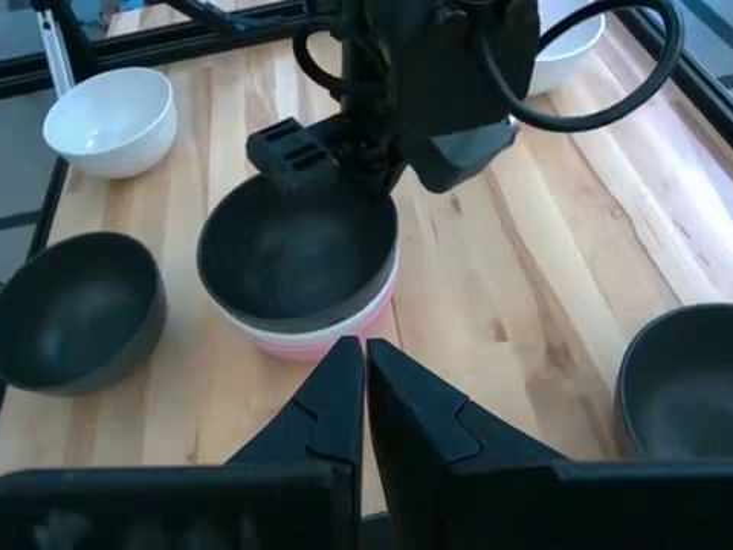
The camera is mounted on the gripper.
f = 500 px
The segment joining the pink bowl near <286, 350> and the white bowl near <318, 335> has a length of 4.6 cm.
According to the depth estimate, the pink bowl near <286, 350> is 38.2 cm from the camera.
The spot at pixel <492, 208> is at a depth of 50.1 cm.
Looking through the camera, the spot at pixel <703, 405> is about 35.9 cm away.
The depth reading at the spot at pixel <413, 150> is 28.7 cm.
